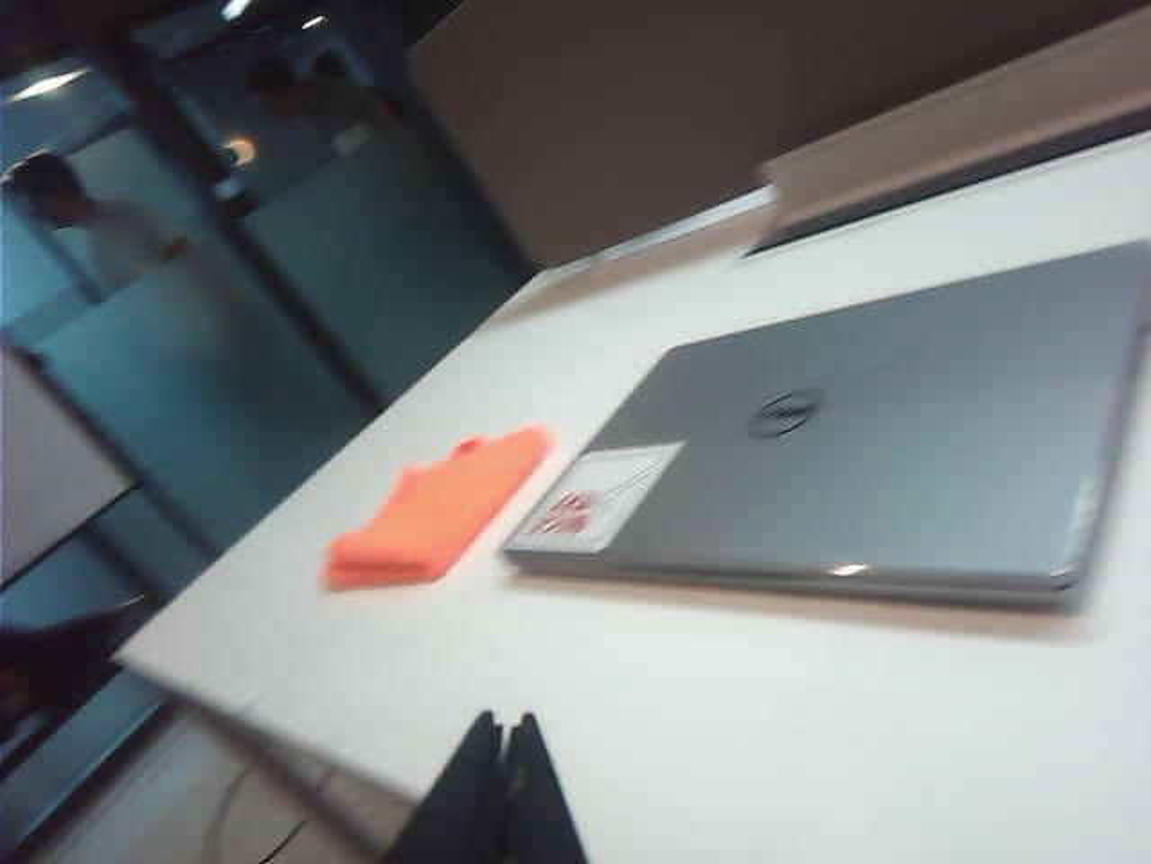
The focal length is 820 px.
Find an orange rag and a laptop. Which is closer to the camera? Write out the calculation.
Orange rag: at (441, 504), depth ≈ 64.2 cm
Laptop: at (912, 445), depth ≈ 36.2 cm
Comparison: 36.2 < 64.2
Closer to the camera: laptop
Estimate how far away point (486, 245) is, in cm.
371.6
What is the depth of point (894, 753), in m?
0.267
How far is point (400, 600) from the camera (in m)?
0.575
